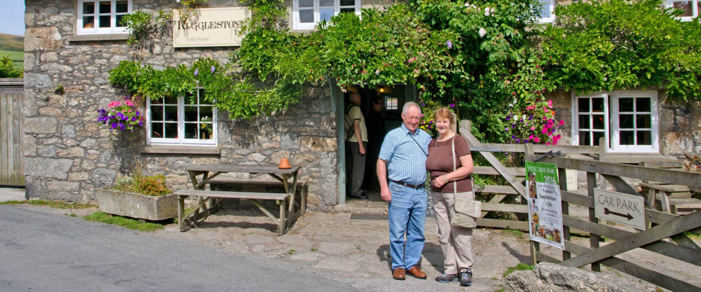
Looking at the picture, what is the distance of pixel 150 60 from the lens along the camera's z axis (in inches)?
311

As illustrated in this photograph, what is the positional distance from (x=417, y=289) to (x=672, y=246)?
202 centimetres

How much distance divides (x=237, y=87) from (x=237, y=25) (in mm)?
1000

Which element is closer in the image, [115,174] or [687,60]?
[687,60]

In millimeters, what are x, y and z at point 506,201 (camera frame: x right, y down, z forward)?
(2133, 763, 6602)

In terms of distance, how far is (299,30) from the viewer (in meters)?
7.50

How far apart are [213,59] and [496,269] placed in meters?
5.27

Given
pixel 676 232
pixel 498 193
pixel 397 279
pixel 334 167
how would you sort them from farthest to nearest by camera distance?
pixel 334 167, pixel 498 193, pixel 397 279, pixel 676 232

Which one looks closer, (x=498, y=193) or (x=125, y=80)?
(x=498, y=193)

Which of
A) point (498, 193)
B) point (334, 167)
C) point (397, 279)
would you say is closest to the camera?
point (397, 279)

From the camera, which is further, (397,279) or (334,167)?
(334,167)

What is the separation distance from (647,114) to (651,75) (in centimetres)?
68

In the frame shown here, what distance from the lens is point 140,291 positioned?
427 cm

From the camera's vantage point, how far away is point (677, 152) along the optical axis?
679cm

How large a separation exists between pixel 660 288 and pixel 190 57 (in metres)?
6.90

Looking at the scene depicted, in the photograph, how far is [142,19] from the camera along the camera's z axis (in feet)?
25.4

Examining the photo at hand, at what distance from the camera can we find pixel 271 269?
498 cm

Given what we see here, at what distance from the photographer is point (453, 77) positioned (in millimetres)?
6824

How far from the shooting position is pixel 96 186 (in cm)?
806

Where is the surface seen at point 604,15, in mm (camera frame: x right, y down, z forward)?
(3460, -1781, 6582)

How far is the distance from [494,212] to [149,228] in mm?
4698

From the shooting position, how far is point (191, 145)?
311 inches

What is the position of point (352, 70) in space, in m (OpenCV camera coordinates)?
(0.03, -1.03, 6.62)
